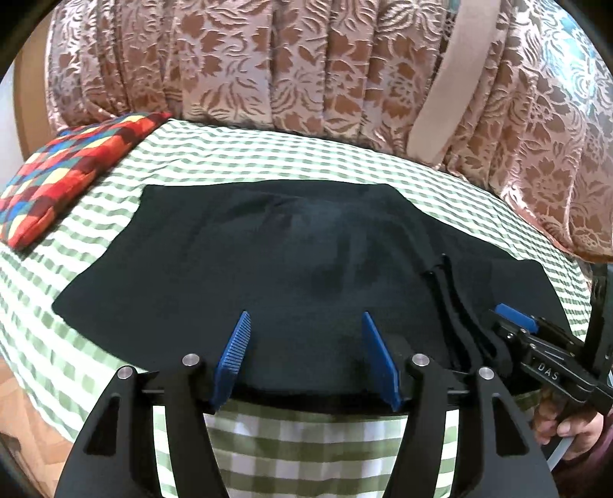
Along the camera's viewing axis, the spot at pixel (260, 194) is 25.7 cm out.
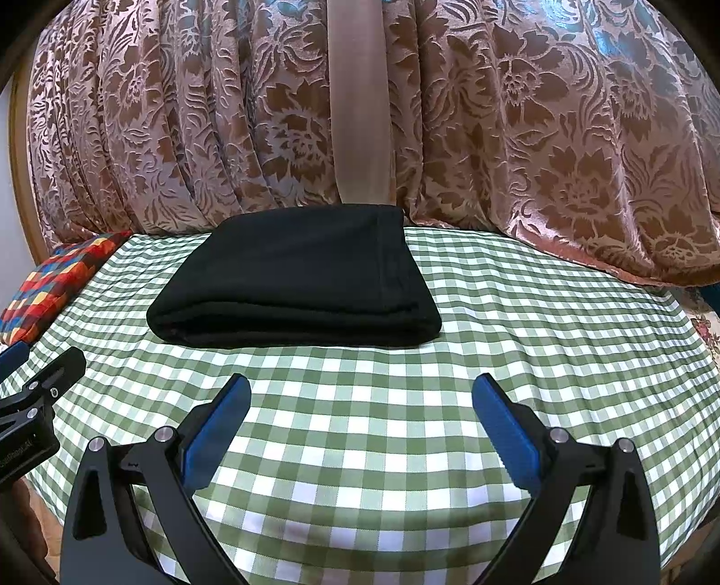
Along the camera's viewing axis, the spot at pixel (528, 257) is 39.9 cm out.
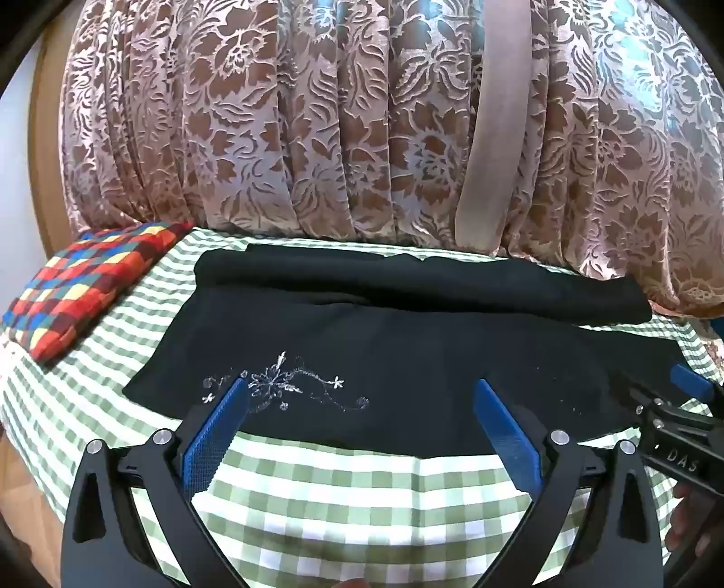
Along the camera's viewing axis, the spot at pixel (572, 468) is 4.9 cm out.
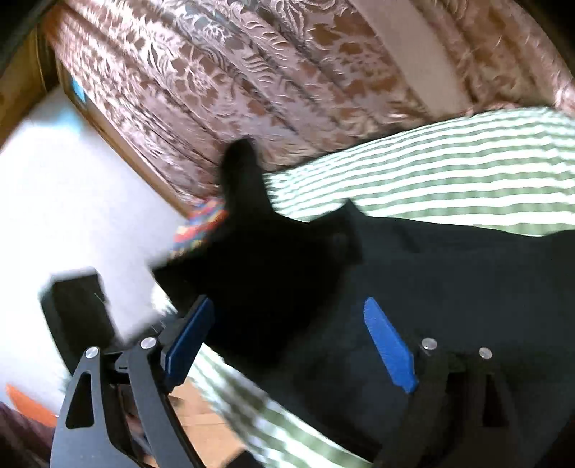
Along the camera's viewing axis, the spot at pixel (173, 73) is 40.6 cm out.
